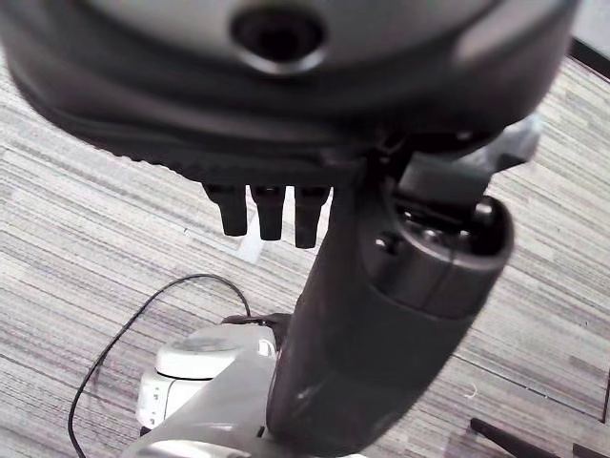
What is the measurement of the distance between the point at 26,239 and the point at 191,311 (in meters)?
0.35

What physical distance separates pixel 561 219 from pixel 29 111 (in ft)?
4.51

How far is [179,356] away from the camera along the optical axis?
10.08 inches

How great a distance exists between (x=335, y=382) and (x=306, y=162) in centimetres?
6.8

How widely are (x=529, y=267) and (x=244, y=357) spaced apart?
821 mm

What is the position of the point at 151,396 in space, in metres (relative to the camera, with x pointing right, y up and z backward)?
(-0.133, -0.132, -0.242)

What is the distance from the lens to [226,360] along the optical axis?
260mm

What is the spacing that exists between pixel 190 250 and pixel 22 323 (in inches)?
12.94

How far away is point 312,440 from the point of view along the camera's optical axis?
114mm

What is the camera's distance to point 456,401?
653 mm

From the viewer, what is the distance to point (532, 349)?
711mm

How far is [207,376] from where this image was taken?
24.8 cm

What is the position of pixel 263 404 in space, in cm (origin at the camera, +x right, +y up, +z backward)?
(-2.4, -9.3, -16.2)

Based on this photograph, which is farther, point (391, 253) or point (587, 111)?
point (587, 111)

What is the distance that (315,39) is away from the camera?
0.04 m

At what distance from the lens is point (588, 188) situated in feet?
2.78

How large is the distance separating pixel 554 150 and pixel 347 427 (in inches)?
43.63

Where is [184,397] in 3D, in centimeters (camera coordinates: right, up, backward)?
(-10.2, -13.0, -23.7)

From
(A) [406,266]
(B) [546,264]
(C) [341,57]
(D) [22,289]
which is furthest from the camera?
(B) [546,264]

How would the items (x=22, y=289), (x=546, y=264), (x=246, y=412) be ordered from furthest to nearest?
(x=546, y=264) → (x=22, y=289) → (x=246, y=412)

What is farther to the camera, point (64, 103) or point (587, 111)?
point (587, 111)

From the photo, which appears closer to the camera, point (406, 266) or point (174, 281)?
point (406, 266)

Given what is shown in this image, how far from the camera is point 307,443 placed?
0.383 feet
